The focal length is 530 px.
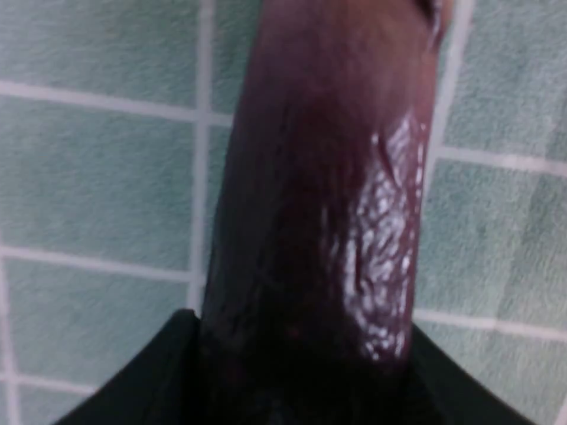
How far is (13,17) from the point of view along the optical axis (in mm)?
106

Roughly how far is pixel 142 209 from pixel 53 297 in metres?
0.035

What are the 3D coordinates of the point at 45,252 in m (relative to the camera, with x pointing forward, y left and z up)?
(0.127, 0.057, -0.010)

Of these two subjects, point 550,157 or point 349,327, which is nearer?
point 349,327

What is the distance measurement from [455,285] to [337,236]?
56 millimetres

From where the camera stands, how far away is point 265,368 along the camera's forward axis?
0.081m

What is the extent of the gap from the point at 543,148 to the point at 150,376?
87 mm

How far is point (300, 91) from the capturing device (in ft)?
0.248

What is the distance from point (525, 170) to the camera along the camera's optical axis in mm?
111

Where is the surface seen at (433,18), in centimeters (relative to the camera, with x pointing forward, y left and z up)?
(7.9, -2.2, 2.8)

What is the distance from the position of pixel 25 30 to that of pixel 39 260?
0.174 ft

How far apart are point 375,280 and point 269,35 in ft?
0.130

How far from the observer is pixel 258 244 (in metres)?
0.079

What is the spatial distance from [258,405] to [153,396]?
16mm

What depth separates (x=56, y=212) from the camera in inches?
4.83

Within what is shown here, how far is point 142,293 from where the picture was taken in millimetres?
130

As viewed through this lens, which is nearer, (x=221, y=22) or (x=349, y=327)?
(x=349, y=327)

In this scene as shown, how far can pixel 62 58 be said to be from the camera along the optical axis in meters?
0.109

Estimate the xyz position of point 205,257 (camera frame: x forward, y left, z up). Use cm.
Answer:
(12.5, 1.8, -1.1)

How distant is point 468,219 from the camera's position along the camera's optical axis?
116mm

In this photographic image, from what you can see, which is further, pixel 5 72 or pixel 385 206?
pixel 5 72
